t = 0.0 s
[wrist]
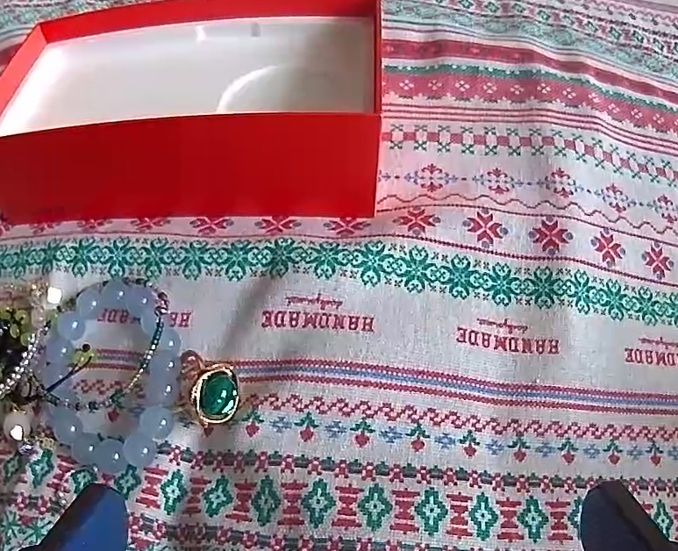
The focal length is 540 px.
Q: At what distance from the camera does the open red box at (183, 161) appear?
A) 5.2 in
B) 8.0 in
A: B
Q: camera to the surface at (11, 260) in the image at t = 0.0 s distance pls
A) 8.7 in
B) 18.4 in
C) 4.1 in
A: A
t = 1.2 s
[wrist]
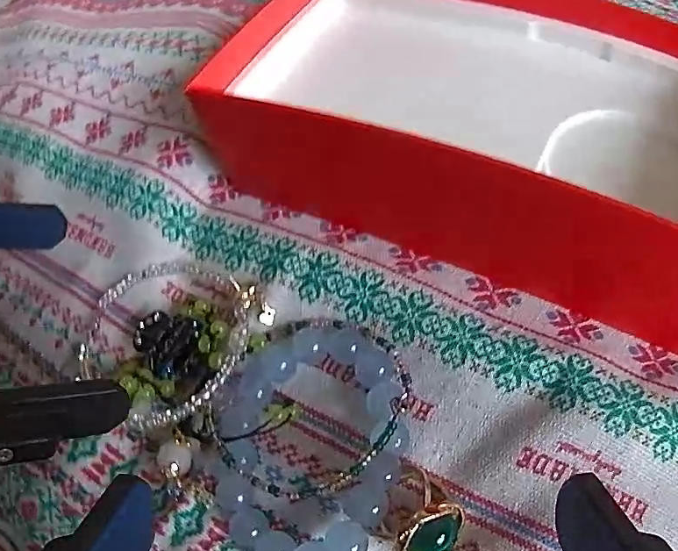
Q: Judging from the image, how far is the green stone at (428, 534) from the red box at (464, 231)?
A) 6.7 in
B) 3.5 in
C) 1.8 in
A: B
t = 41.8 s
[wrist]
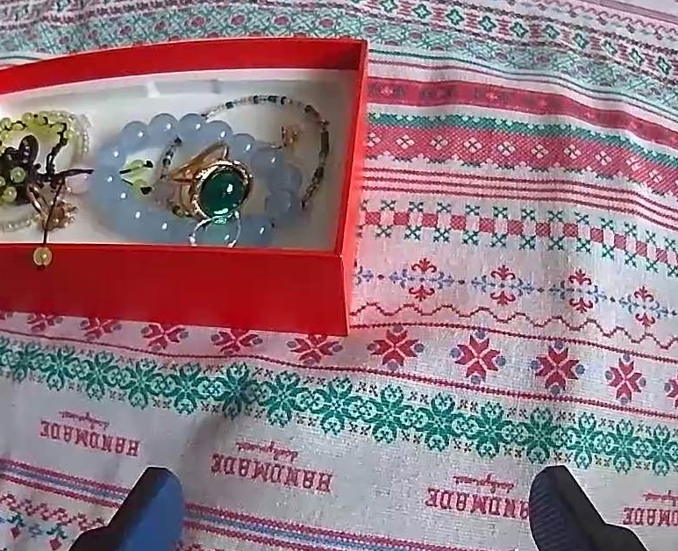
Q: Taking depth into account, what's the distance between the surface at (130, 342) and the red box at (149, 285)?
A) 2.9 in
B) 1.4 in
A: B
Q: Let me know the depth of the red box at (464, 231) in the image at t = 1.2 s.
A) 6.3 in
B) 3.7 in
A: A
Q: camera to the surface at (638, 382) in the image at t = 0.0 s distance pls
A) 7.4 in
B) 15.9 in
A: A
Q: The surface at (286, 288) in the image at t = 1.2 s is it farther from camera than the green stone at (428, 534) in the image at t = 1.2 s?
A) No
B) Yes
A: B
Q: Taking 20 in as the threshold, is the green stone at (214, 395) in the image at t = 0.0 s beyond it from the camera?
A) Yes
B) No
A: B
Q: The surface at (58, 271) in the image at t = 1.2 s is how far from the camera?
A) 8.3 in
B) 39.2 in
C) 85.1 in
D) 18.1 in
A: A
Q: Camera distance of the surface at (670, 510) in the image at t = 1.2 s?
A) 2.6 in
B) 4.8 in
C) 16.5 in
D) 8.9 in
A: B
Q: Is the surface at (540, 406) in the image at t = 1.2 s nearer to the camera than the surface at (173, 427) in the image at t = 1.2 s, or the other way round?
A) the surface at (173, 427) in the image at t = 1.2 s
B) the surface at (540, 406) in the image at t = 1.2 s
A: B
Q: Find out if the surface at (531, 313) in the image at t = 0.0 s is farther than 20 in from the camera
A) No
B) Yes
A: A
